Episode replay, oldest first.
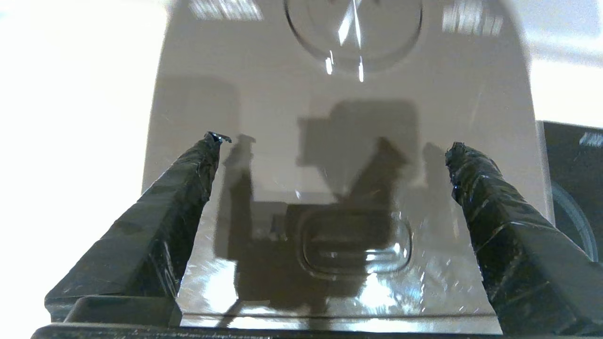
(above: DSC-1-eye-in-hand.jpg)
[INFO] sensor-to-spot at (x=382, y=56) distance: 194 mm.
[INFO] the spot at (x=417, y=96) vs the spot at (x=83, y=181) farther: The spot at (x=83, y=181).
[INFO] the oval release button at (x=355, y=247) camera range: 173 mm.
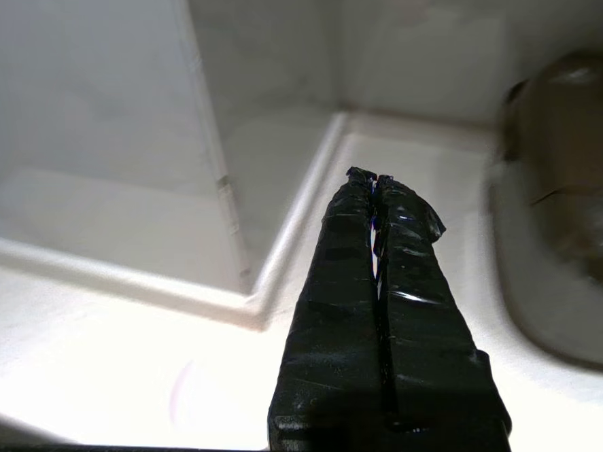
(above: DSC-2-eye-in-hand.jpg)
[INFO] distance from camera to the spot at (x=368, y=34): 620 mm.
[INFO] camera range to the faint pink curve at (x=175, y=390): 452 mm.
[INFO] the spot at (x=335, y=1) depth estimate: 575 mm.
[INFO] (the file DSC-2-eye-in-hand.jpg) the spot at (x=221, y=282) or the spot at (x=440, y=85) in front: The spot at (x=221, y=282).
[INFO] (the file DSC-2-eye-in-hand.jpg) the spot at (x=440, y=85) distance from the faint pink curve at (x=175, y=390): 529 mm.
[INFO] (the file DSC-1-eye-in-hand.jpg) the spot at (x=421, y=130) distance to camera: 188 mm.
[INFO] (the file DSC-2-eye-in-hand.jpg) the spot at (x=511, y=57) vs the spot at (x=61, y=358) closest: The spot at (x=61, y=358).
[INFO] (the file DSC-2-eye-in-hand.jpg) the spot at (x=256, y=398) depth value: 443 mm.
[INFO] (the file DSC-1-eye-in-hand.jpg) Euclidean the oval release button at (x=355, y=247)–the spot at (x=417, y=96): 101 mm.
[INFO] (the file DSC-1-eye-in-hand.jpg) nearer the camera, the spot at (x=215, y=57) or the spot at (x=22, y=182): The spot at (x=215, y=57).
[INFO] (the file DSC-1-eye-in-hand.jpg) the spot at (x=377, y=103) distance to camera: 191 mm.
